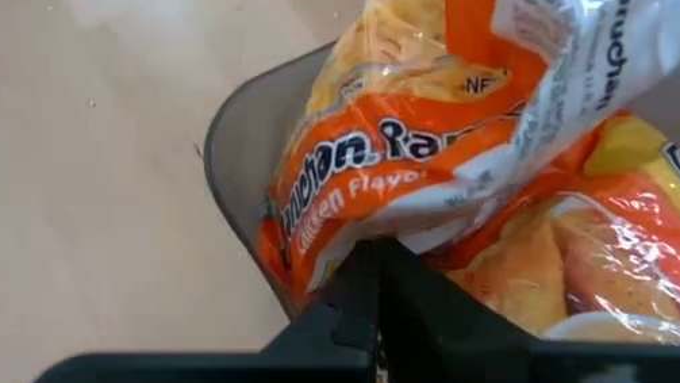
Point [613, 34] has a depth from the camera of 3.3 in.
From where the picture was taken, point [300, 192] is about 4.2 in away.
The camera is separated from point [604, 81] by 3.4 in.
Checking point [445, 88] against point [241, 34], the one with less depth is point [445, 88].
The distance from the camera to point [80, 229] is 6.7 in.
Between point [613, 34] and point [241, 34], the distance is 6.6 in.
